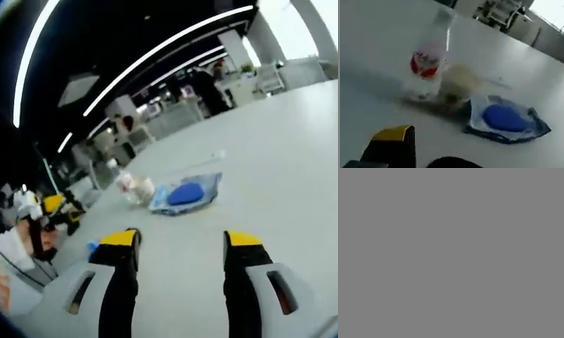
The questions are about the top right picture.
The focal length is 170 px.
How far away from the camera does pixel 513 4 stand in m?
2.921

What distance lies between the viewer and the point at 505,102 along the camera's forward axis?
42.4 cm

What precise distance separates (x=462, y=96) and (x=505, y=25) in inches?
127.88

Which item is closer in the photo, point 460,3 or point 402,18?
point 402,18

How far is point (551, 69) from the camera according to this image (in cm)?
88.8

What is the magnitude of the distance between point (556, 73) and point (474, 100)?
71.6cm

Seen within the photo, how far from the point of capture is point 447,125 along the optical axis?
0.321 meters

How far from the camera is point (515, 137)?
343 millimetres

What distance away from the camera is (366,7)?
0.503 meters

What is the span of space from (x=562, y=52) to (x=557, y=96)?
3.445 feet

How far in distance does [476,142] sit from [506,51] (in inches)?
23.22

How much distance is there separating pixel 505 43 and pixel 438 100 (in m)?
0.681

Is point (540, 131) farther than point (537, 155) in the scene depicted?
Yes

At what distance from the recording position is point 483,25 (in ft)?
3.194

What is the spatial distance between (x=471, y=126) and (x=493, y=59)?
39.1 centimetres

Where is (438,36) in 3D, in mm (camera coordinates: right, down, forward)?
(-22, -70, 259)

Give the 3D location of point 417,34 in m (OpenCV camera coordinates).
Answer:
(-0.114, -0.146, 0.533)

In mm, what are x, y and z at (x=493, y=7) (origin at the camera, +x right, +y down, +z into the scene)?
(740, -1435, 3004)

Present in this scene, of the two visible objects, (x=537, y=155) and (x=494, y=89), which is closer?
(x=537, y=155)

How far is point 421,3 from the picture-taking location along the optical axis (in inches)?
30.77

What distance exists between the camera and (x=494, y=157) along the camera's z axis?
29.6 centimetres

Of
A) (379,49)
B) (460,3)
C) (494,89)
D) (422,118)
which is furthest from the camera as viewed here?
(460,3)

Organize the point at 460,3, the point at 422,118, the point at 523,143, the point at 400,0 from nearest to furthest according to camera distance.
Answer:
the point at 422,118, the point at 523,143, the point at 400,0, the point at 460,3
